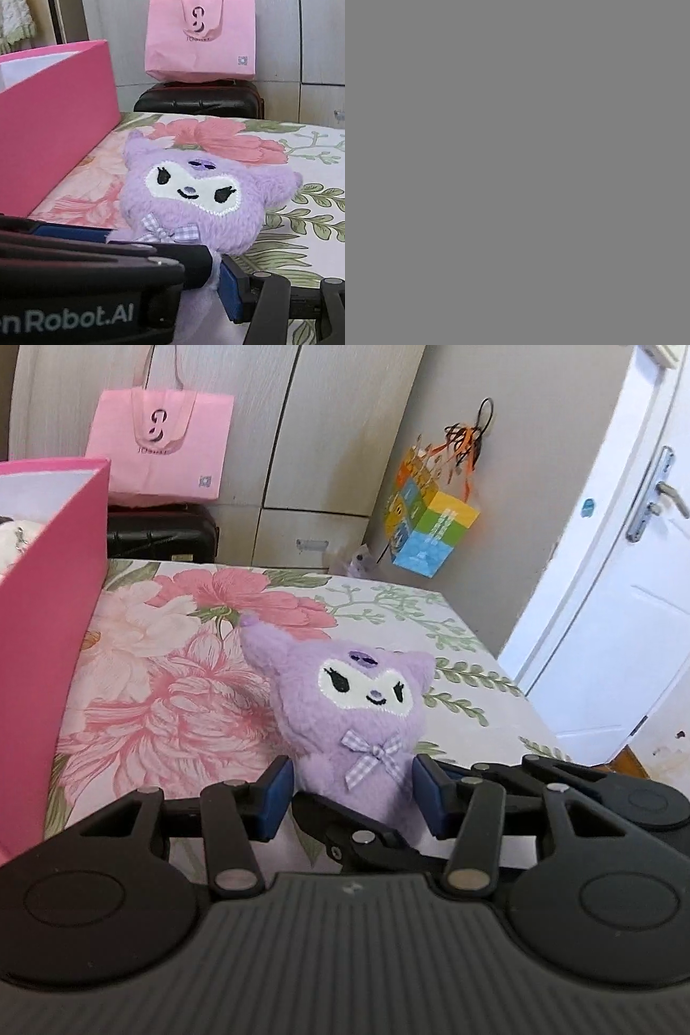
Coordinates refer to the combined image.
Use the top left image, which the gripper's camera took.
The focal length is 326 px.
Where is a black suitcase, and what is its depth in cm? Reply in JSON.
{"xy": [199, 102], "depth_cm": 84.7}
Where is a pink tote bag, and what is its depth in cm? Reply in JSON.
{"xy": [199, 41], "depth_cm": 83.3}
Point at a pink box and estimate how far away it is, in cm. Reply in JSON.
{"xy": [7, 150], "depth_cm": 23.7}
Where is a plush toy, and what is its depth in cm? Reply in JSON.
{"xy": [194, 198], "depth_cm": 14.4}
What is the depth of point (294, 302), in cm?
9.2
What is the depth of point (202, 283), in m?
0.121
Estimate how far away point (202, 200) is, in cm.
14.4
